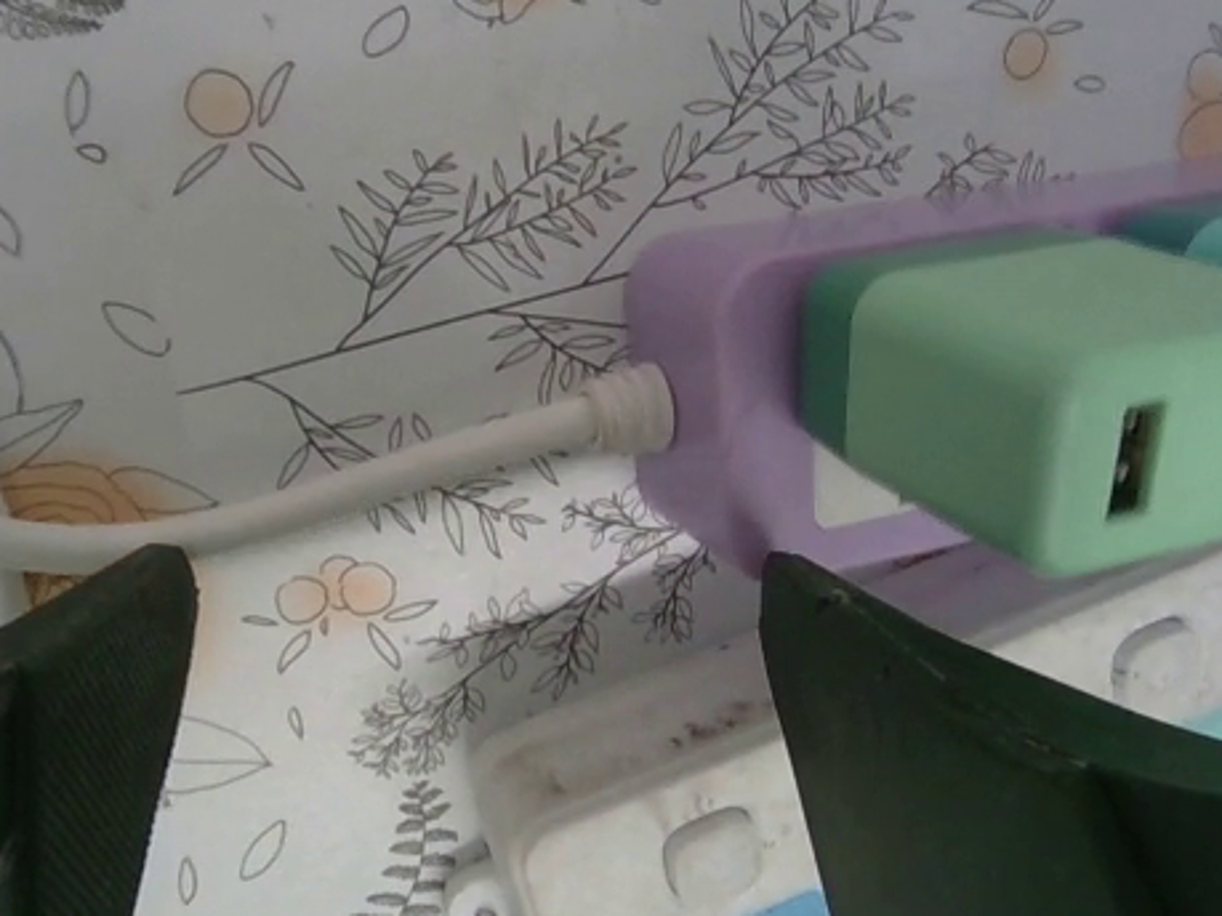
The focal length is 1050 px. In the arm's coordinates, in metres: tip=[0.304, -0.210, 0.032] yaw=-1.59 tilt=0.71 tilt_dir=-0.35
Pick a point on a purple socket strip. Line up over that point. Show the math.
Purple socket strip: at (714, 291)
Where the gripper would land: (438, 527)
Gap right in the image ≈ 0.032 m
Gap up in the image ≈ 0.040 m
Image right, in the arm's axes = (cos(yaw), sin(yaw)) = (cos(-1.59), sin(-1.59)) = (-0.019, -1.000)
Image up, in the arm's axes = (-sin(yaw), cos(yaw)) = (1.000, -0.019)
Move = gap right · image right + gap up · image up = 0.032 · (-0.019, -1.000) + 0.040 · (1.000, -0.019) = (0.039, -0.033) m
New position = tip + move = (0.304, -0.210) + (0.039, -0.033) = (0.343, -0.243) m
Length of the move = √(0.039² + (-0.033)²) = 0.051 m
Lined up before moving (within 0.02 m)? 0.051 ≥ 0.02, so no
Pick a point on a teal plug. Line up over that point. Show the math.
Teal plug: at (1098, 403)
Where the gripper would land: (438, 527)
Gap right in the image ≈ 0.047 m
Gap up in the image ≈ 0.032 m
Image right, in the arm's axes = (cos(yaw), sin(yaw)) = (cos(-1.59), sin(-1.59)) = (-0.019, -1.000)
Image up, in the arm's axes = (-sin(yaw), cos(yaw)) = (1.000, -0.019)
Move = gap right · image right + gap up · image up = 0.047 · (-0.019, -1.000) + 0.032 · (1.000, -0.019) = (0.031, -0.048) m
New position = tip + move = (0.304, -0.210) + (0.031, -0.048) = (0.335, -0.258) m
Length of the move = √(0.031² + (-0.048)²) = 0.057 m
Lined up before moving (within 0.02 m)? 0.057 ≥ 0.02, so no
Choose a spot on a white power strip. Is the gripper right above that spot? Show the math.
White power strip: at (642, 816)
Where the gripper would land: (438, 527)
Gap right in the image ≈ 0.025 m
Gap up in the image ≈ -0.039 m
Image right, in the arm's axes = (cos(yaw), sin(yaw)) = (cos(-1.59), sin(-1.59)) = (-0.019, -1.000)
Image up, in the arm's axes = (-sin(yaw), cos(yaw)) = (1.000, -0.019)
Move = gap right · image right + gap up · image up = 0.025 · (-0.019, -1.000) + (-0.039) · (1.000, -0.019) = (-0.039, -0.024) m
New position = tip + move = (0.304, -0.210) + (-0.039, -0.024) = (0.265, -0.234) m
Length of the move = √((-0.039)² + (-0.024)²) = 0.046 m
Lined up (within 0.02 m)? 0.046 ≥ 0.02, so no
